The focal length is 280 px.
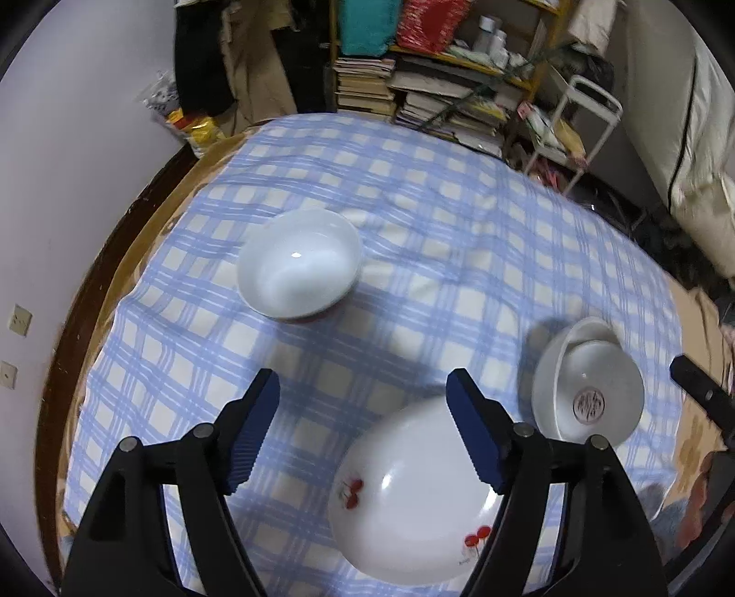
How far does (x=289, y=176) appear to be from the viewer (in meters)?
0.35

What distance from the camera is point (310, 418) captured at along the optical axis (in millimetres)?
234

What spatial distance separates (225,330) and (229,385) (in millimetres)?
53

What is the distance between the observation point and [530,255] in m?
0.32

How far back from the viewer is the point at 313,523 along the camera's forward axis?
194 millimetres

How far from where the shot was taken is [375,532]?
0.19 metres

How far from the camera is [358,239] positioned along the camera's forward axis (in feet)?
0.78

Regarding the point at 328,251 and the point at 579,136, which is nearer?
the point at 328,251

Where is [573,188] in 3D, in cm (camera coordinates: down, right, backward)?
(-52.0, 97.9, -101.2)

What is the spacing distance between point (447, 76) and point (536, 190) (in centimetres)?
70.3

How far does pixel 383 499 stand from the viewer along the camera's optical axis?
20.5cm

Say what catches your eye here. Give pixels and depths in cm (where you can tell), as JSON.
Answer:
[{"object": "grey wall", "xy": [69, 161]}, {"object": "white cherry-print plate", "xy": [414, 501], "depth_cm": 20.6}, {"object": "blue checked tablecloth", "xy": [437, 239], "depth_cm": 31.5}]

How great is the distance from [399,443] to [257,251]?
21.5 cm

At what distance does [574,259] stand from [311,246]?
35.2cm

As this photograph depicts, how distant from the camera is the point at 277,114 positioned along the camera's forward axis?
85.4cm

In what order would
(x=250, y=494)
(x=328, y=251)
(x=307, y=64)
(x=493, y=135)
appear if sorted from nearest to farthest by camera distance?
(x=250, y=494), (x=328, y=251), (x=307, y=64), (x=493, y=135)

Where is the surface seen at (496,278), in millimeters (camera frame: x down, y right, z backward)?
(-23, 144, -293)

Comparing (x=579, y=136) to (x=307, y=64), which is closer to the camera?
(x=579, y=136)
